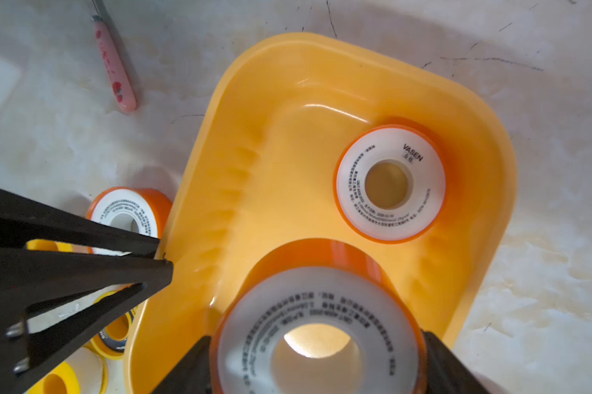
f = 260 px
**Relative to the TCP, is the orange-and-white roll at (x=271, y=333) off to the right? Format: JSON**
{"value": false}

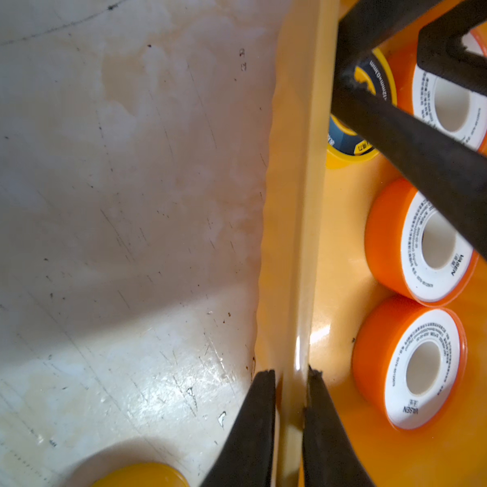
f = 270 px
**Relative to the TCP, is the orange-white tape roll at (x=410, y=342) off to the right? Format: JSON**
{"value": true}

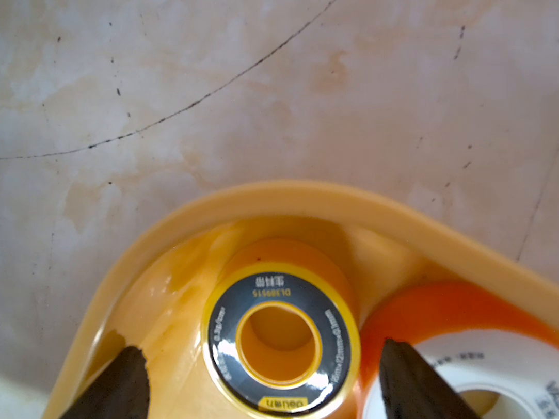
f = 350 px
**Relative to the TCP, is the orange-rimmed VASEN tape roll at (x=526, y=376) off to the right? Format: JSON**
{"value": true}

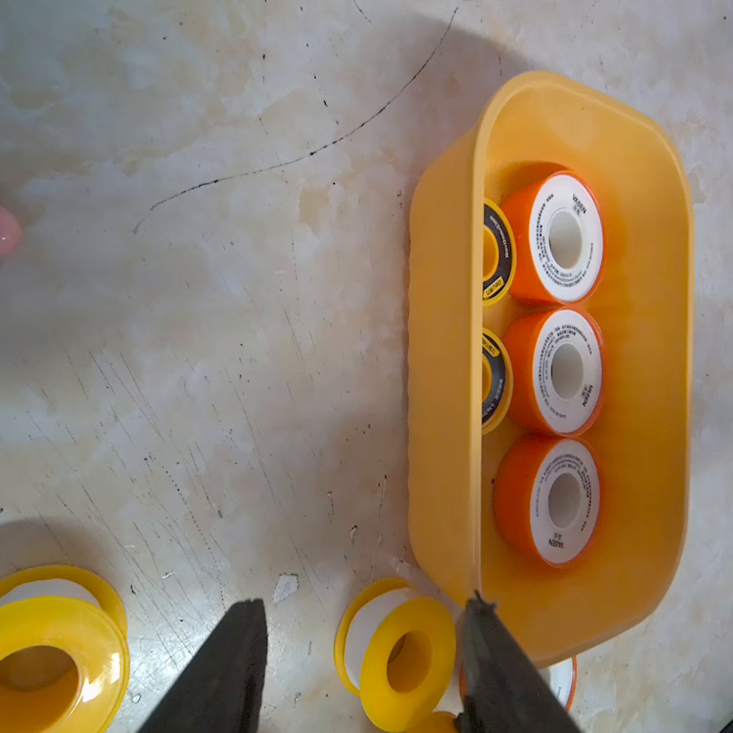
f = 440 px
**Relative to the TCP, is the yellow roll at (x=17, y=695) off to the right? Format: JSON**
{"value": false}

